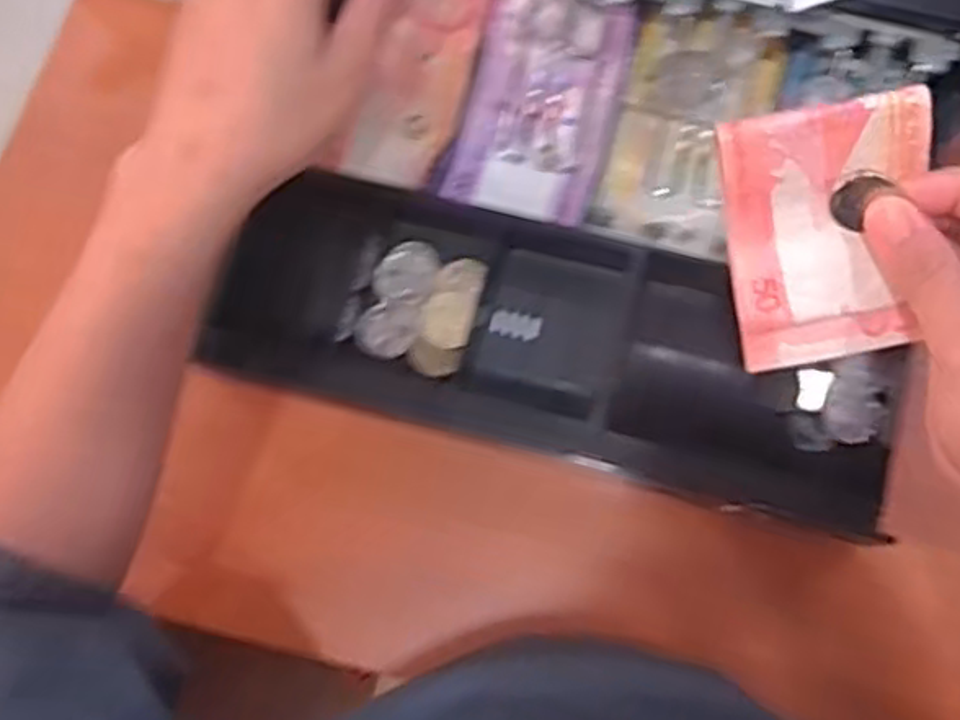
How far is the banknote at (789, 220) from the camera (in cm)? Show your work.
Endpoints: (821, 104), (819, 364)
Physical span ≈ 8.3 cm
Span in pixels = √((821 - 819)² + (364 - 104)²) = 260 px
Focal length ≈ 990 px
Depth = focal length · physical span / span in pixels = 990 · 8.3 / 260 = 31.6 cm
